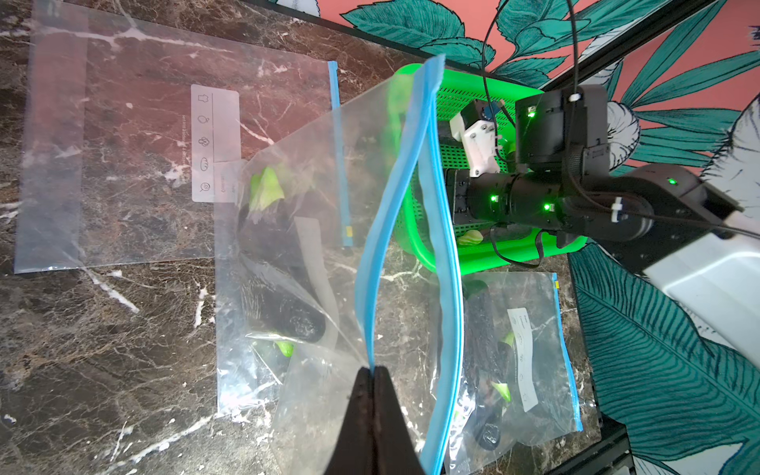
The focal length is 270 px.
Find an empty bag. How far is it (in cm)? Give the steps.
Position in the image: (143, 143)
Opposite edges: (165, 259), (182, 30)
Apparent span = √((182 - 165)² + (259 - 30)²) = 230 px
Physical span ≈ 27.0 cm
Depth = focal length · physical span / apparent span = 270 · 27.0 / 230 = 31.7 cm
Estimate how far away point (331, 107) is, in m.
0.41
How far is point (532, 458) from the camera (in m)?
0.45
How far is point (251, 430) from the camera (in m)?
0.29
